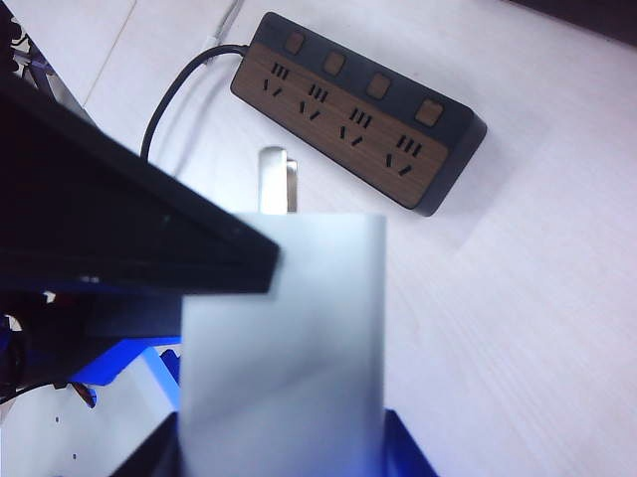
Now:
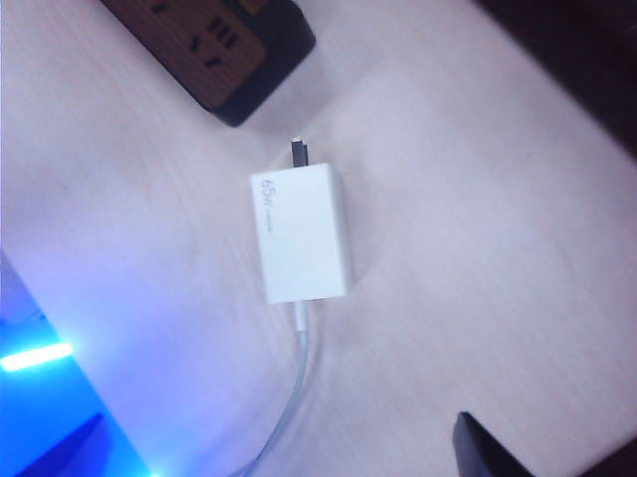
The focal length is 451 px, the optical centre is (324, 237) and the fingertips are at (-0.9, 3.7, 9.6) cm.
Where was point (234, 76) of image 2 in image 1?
[424, 176]
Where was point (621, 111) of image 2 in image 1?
out of view
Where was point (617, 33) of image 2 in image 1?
out of view
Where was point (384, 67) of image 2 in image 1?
[558, 133]
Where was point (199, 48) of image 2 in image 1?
[392, 162]
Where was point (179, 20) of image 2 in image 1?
[373, 145]
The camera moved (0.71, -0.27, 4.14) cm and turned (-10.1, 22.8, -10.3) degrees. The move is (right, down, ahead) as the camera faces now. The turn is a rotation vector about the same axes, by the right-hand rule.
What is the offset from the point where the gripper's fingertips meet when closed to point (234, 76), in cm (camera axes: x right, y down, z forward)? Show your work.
Match in image 1: (424, 176)
Lens distortion: small
Without the rotation = (424, 176) rotated by (10.1, -22.8, 10.3) degrees = (260, 96)
Shift in x = 260 - 234 = 26 px
Pixels from centre = 260 - 324 = -64 px
Depth = (focal length * move right - pixels from centre * move ahead) / shift = (451 * 0.71 - (-64) * 4.14) / 26 = (320.21 - (-264.96)) / 26 = 585.17 / 26 = 22.5 cm
Right of the camera = (x - centre x) * depth / focal length = (234 - 324) * 22.5 / 451 = -4.5 cm
Down from the camera = (y - centre y) * depth / focal length = (76 - 237) * 22.5 / 451 = -8.0 cm
From the fingertips = (right, down, depth) - fingertips = (-4.5, -8.0, 22.5) - (-0.9, 3.7, 9.6) = (-3.6, -11.7, 12.9) cm
Is that point where the fingertips would close? no
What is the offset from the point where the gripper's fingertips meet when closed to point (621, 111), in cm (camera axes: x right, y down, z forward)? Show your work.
Match in image 1: out of view, so can't triangulate
Depth: about 21.5 cm
Right of the camera = (x - centre x) * depth / focal length = (621 - 324) * 21.5 / 451 = 14.2 cm
Down from the camera = (y - centre y) * depth / focal length = (111 - 237) * 21.5 / 451 = -6.0 cm
From the fingertips = (right, down, depth) - fingertips = (14.2, -6.0, 21.5) - (-0.9, 3.7, 9.6) = (15.1, -9.7, 11.9) cm
Is that point where the fingertips would close? no
